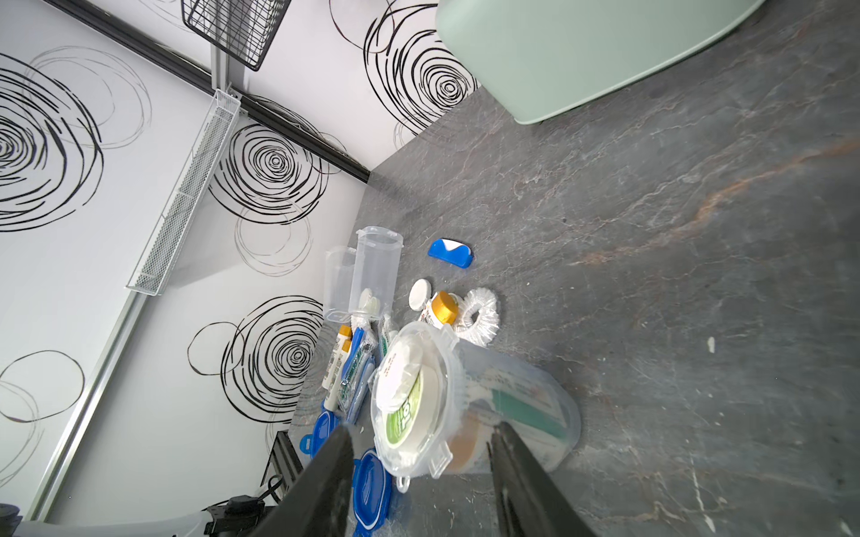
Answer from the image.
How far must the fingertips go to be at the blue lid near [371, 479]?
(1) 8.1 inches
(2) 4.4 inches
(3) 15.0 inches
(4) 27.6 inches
(3) 15.0 inches
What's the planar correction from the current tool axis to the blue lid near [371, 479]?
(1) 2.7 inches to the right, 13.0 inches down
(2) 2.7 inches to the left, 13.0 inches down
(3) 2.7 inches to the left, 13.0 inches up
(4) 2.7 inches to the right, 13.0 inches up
(2) 2.7 inches to the left, 13.0 inches down
